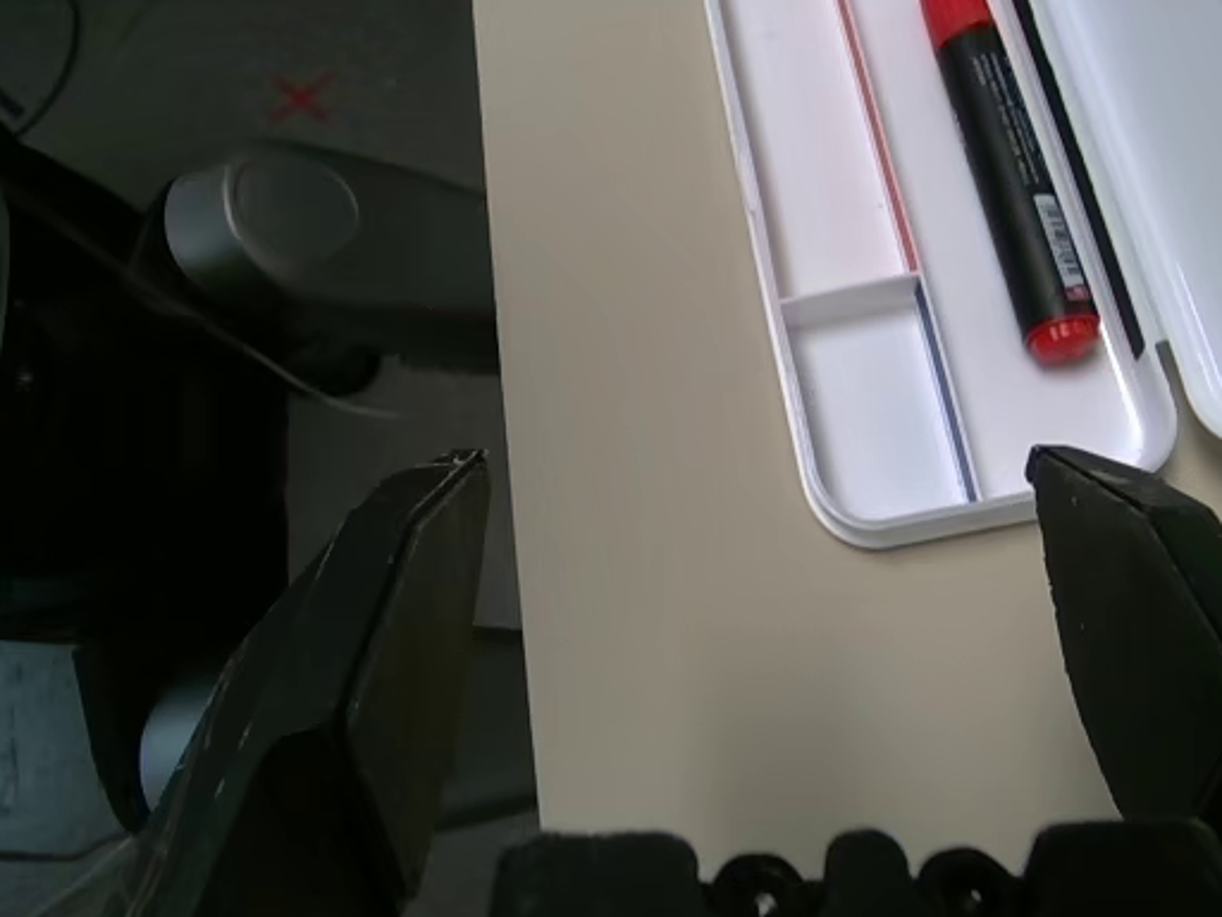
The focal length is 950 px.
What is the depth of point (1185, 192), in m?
0.22
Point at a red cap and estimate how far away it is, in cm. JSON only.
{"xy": [953, 1], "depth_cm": 25.8}
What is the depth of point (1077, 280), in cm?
22.6
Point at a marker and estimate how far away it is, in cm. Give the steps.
Location: (1032, 239)
Edge pixels: (972, 166), (1038, 146)
Size in pixels = √((1038 - 972)² + (166 - 146)²) = 69 px
Physical size ≈ 1.7 cm
Distance = focal length · physical size / size in pixels = 950 · 1.7 / 69 = 23.4 cm
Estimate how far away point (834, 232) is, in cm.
25.3
